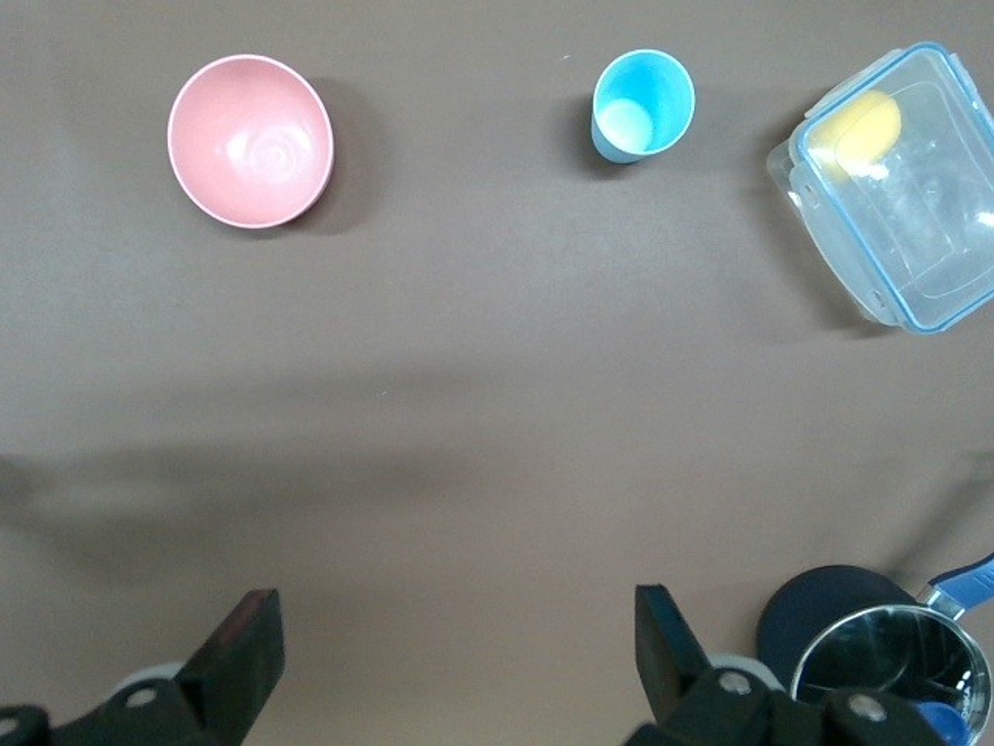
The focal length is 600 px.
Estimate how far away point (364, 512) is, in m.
0.580
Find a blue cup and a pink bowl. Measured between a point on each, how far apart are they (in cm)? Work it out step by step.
Blue cup: at (643, 94), depth ~ 50.3 cm
Pink bowl: at (250, 128), depth ~ 51.8 cm
Gap across the image ~ 33.8 cm
Depth gap = 51.8 - 50.3 = 1.5 cm
Distance = sqrt(gap across the image**2 + depth gap**2) = sqrt(33.8**2 + 1.5**2) = 33.8 cm
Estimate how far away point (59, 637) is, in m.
0.601
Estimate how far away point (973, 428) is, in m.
0.564
